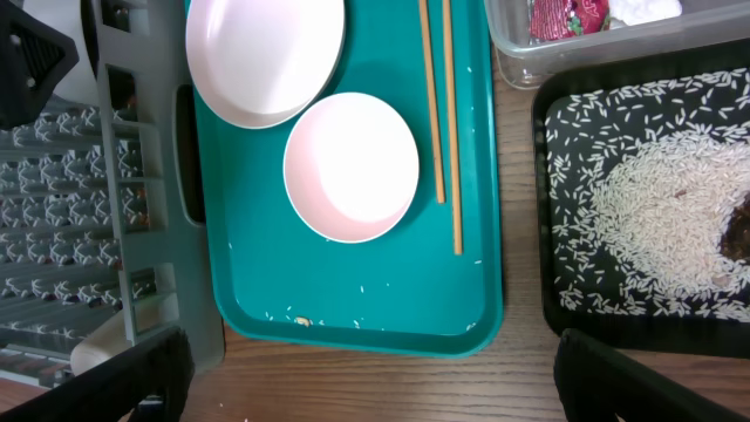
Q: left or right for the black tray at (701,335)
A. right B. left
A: A
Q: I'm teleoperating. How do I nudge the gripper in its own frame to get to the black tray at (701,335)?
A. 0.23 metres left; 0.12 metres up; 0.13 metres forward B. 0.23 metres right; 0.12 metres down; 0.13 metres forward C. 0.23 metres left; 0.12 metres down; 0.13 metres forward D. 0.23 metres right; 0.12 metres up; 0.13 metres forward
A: B
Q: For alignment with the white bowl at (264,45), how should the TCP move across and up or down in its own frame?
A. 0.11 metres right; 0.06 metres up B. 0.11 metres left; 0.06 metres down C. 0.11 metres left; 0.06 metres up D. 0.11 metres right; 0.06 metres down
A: C
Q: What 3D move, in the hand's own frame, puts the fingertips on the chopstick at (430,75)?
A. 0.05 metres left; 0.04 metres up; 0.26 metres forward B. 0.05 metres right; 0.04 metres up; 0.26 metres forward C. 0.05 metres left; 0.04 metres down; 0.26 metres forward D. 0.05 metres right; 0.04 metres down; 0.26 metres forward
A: B
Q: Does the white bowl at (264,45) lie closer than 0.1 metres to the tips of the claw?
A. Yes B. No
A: B
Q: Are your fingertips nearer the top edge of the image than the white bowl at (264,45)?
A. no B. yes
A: A
